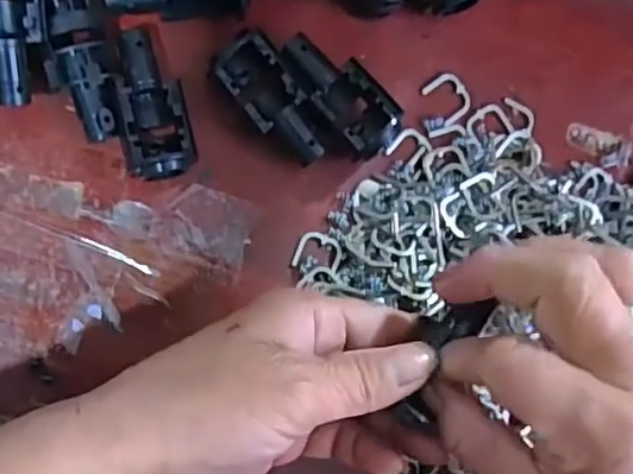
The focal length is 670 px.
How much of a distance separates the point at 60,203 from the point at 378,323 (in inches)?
5.05

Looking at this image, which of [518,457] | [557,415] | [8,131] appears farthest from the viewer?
[8,131]

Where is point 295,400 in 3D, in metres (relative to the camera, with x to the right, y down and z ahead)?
(-0.006, 0.048, 0.192)

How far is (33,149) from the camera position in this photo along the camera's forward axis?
0.826 feet

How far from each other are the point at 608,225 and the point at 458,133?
0.074m

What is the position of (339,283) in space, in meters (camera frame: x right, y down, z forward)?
(0.009, 0.019, 0.271)

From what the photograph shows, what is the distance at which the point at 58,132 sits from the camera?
0.833 feet

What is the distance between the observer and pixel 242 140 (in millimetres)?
276

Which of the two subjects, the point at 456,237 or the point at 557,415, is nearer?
the point at 557,415

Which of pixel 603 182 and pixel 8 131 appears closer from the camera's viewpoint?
pixel 8 131

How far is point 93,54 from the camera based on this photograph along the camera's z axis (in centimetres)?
24.3

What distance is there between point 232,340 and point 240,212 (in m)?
0.083

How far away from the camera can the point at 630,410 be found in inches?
6.96

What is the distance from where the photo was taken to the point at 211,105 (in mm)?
273

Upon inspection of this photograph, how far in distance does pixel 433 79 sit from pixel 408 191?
50 mm

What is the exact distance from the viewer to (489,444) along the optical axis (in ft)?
0.695

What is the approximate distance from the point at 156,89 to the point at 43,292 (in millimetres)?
88

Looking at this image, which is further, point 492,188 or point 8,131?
point 492,188

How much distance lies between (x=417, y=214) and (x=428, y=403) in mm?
84

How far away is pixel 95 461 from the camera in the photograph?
180 millimetres

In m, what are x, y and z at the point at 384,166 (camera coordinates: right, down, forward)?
(0.027, -0.028, 0.285)

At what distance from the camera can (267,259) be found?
0.884ft

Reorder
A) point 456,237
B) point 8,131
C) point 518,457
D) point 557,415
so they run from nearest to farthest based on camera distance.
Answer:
point 557,415, point 518,457, point 8,131, point 456,237
